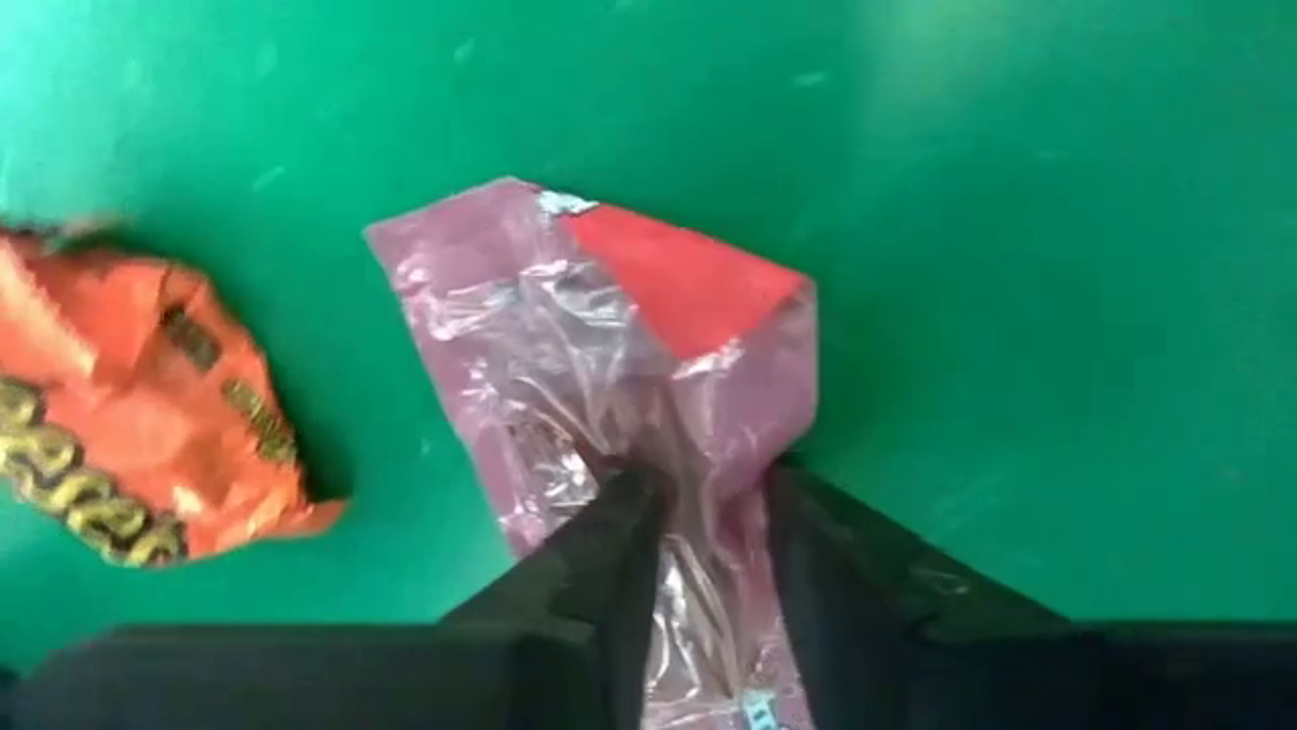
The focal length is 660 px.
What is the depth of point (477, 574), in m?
0.133
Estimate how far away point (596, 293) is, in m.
0.093
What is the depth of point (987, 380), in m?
0.103
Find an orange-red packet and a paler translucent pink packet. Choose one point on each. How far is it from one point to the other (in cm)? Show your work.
Orange-red packet: pixel (146, 432), depth ≈ 10.4 cm
Paler translucent pink packet: pixel (615, 335), depth ≈ 9.4 cm
Gap across the image ≈ 7.7 cm
Depth gap = 10.4 - 9.4 = 1.0 cm
Straight-line distance = sqrt(gap across the image^2 + depth gap^2) = sqrt(7.7^2 + 1.0^2) = 7.8 cm
